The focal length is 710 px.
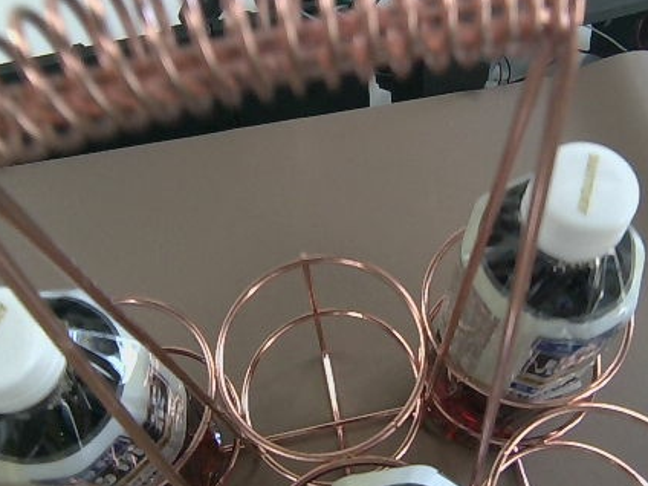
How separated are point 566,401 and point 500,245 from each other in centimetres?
8.5

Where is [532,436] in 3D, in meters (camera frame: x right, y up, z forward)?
(0.110, -0.102, 0.373)

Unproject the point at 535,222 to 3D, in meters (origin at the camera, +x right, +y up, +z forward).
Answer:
(0.051, 0.005, 0.169)

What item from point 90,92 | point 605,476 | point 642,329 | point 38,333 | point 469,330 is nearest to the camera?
point 90,92

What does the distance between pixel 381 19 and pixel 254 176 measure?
37.2 cm

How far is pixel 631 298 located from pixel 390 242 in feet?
0.691

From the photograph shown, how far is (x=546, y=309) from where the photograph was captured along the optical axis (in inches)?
9.36

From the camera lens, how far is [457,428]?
362 mm

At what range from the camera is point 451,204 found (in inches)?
17.72

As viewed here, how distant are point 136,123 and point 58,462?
0.160 m

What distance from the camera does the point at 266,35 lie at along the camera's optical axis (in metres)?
0.104

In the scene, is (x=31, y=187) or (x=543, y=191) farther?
(x=31, y=187)

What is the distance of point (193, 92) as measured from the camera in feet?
0.341

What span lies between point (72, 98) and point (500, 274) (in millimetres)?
175

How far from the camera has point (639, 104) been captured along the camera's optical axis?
1.570 feet

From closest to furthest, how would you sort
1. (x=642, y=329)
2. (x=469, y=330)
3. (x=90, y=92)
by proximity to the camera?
(x=90, y=92) → (x=469, y=330) → (x=642, y=329)

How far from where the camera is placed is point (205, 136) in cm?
49.3

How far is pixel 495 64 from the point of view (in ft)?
1.825

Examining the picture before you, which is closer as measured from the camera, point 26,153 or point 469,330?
point 26,153

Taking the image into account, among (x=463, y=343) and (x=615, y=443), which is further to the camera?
(x=615, y=443)

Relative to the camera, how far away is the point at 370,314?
41.8 cm

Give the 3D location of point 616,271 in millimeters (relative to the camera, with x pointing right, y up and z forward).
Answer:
(99, -10, 237)
